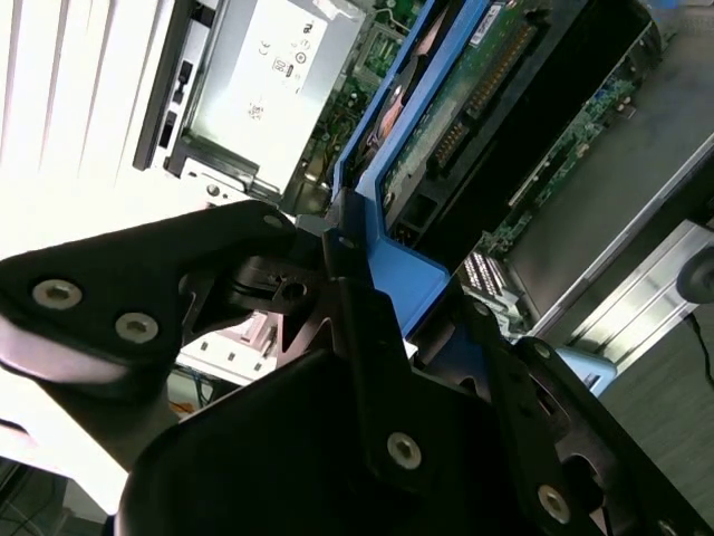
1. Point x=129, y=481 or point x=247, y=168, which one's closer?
Point x=129, y=481.
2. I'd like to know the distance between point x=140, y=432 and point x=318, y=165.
Somewhere around 39.4 centimeters.
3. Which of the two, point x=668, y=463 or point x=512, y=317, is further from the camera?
Point x=668, y=463, it's more distant.
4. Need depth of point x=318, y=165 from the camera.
Somewhere near 43.9 centimeters.
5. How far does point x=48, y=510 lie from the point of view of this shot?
Looks like 214.0 centimeters.
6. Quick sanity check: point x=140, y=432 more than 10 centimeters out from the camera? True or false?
False.
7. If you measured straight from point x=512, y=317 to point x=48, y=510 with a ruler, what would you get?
That's roughly 266.5 centimeters.
